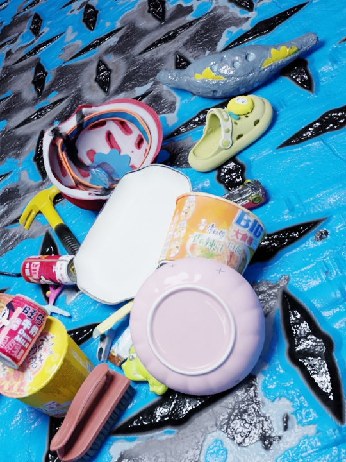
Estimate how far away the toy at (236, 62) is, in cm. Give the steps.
Endpoints: (161, 83), (317, 40)
True size ≈ 33.4 cm
Size in pixels = sqrt((317 - 161)^2 + (83 - 40)^2) = 162 px
Focal length ≈ 590 px
Distance from the camera = focal length * true size / size in pixels = 590 * 33.4 / 162 = 121.6 cm
